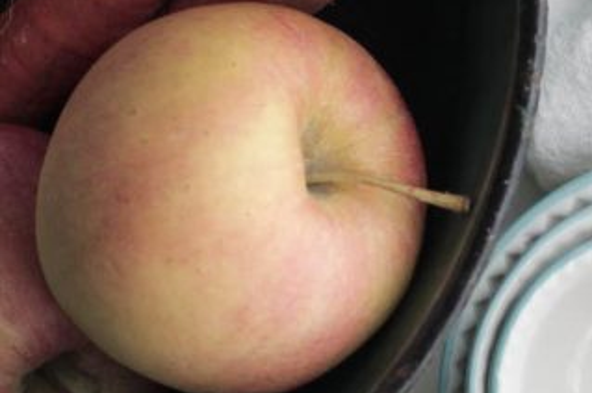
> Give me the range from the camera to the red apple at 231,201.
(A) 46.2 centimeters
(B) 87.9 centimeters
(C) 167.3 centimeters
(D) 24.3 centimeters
(A) 46.2 centimeters
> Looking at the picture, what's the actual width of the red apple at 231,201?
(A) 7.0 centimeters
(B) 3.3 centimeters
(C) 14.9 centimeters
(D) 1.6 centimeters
(A) 7.0 centimeters
